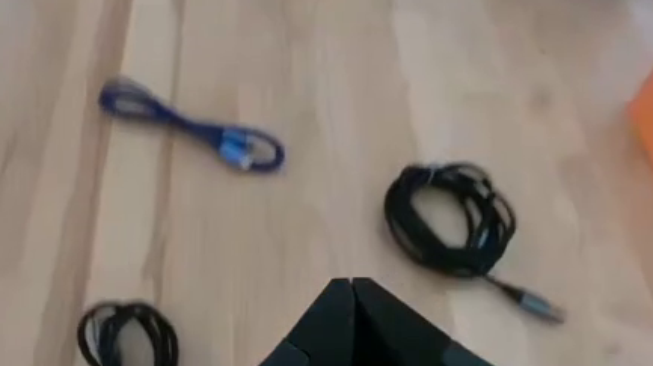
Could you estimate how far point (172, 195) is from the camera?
approximately 33.8 centimetres
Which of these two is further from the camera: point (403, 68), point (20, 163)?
point (403, 68)
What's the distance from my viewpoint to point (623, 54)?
approximately 45.7 centimetres
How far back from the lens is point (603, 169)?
approximately 38.7 centimetres
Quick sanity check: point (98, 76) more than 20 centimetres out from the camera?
yes
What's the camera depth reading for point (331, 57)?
approximately 42.2 centimetres
